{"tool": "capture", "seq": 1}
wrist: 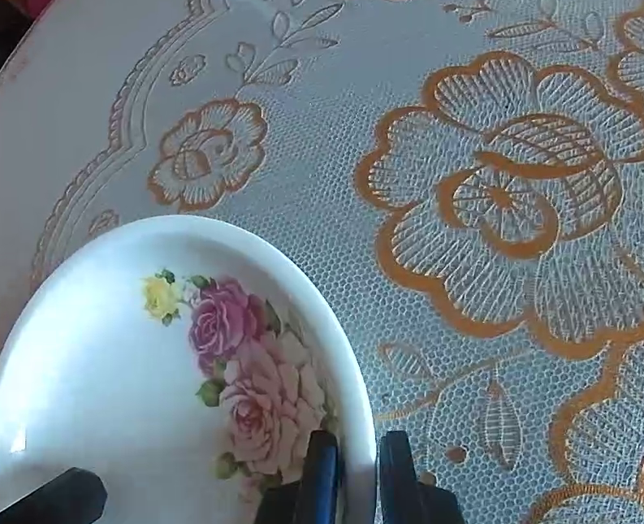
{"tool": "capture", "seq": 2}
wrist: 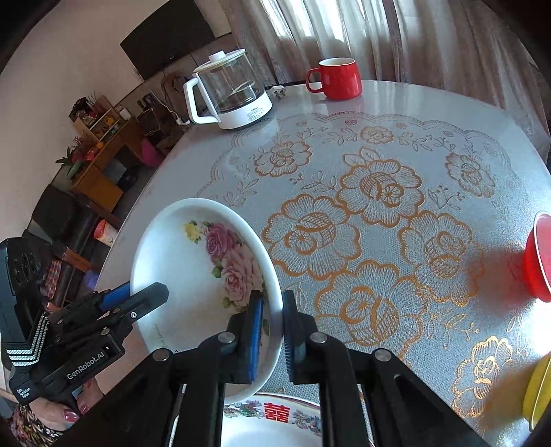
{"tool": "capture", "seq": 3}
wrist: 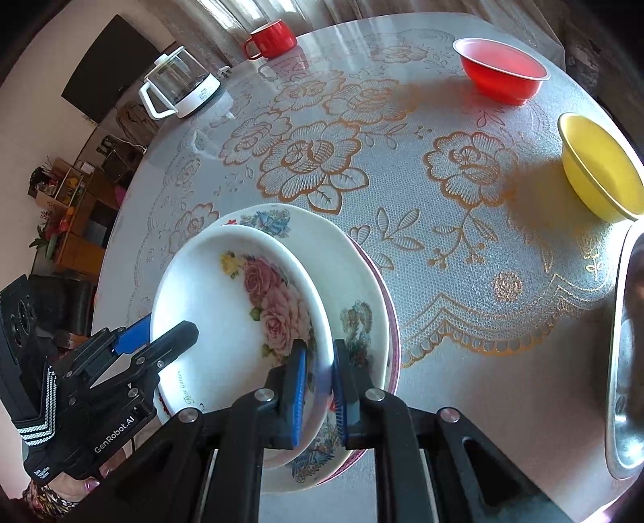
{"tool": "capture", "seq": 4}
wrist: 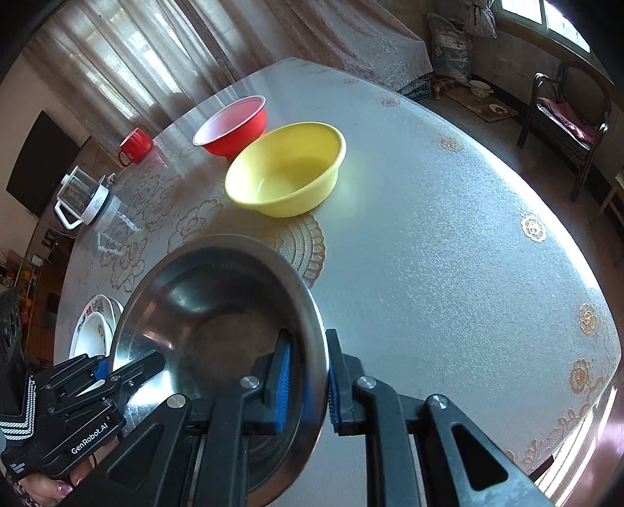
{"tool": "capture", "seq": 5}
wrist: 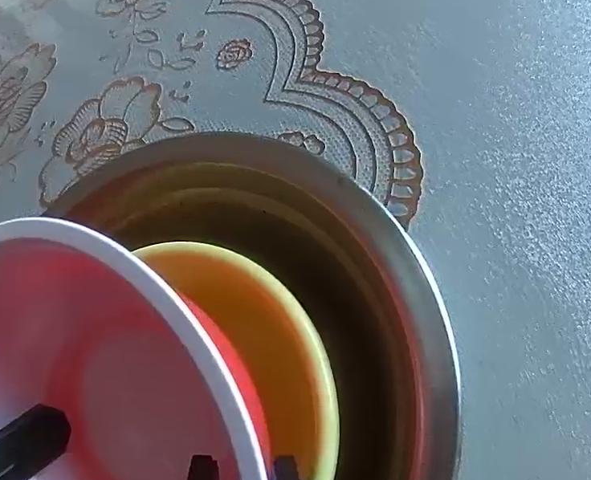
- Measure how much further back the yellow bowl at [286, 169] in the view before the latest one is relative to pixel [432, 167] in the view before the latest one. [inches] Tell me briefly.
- Approximately 2.1 inches.
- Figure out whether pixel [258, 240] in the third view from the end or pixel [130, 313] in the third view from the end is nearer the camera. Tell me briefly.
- pixel [258, 240] in the third view from the end
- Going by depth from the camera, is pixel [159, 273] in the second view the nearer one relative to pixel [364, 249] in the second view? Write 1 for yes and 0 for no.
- 1
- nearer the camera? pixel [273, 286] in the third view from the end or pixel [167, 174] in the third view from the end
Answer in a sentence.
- Pretty sure it's pixel [273, 286] in the third view from the end.
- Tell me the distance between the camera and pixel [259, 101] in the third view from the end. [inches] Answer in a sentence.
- I'd estimate 12.4 inches.
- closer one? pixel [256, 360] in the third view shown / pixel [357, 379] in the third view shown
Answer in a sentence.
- Pixel [357, 379] in the third view shown is nearer.
